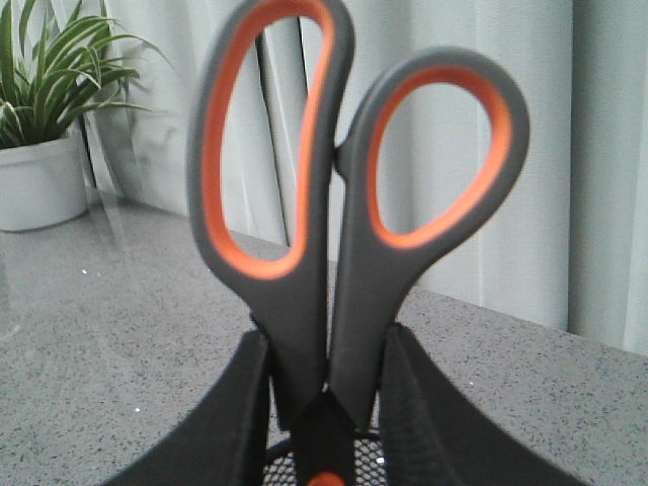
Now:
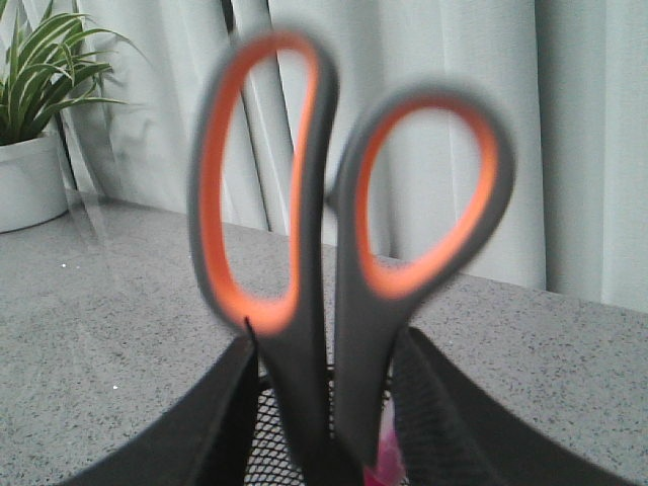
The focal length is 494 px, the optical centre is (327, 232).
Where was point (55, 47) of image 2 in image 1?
[82, 50]
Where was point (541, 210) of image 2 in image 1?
[566, 250]
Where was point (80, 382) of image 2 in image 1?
[103, 401]
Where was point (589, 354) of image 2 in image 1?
[611, 406]
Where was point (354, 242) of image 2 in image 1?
moved
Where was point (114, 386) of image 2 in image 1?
[137, 408]
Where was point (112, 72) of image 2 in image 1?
[138, 77]
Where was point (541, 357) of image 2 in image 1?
[562, 406]
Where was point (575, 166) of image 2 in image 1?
[604, 210]
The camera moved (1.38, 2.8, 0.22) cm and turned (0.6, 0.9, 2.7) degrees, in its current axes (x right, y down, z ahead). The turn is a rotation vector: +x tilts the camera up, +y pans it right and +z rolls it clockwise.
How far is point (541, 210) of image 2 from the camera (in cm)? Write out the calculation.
In image 1: (566, 250)
Lens distortion: small
Without the rotation = (566, 250) rotated by (-0.6, -0.9, -2.7) degrees = (557, 244)
Disparity in y = 244 − 210 = 34 px
Pixels from centre = 244 − 232 = 12 px
Depth = (focal length × move down − pixels from centre × move ahead) ÷ disparity = (494 × 2.8 − 12 × 0.22) ÷ 34 = (1383.2 − 2.64) ÷ 34 = 1380.56 ÷ 34 = 40.6 cm
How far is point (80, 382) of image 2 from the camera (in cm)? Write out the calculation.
In image 1: (103, 401)
Lens distortion: small
Without the rotation = (103, 401) rotated by (-0.6, -0.9, -2.7) degrees = (101, 419)
Disparity in y = 419 − 382 = 37 px
Pixels from centre = 419 − 232 = 187 px
Depth = (focal length × move down − pixels from centre × move ahead) ÷ disparity = (494 × 2.8 − 187 × 0.22) ÷ 37 = (1383.2 − 41.14) ÷ 37 = 1342.06 ÷ 37 = 36.3 cm
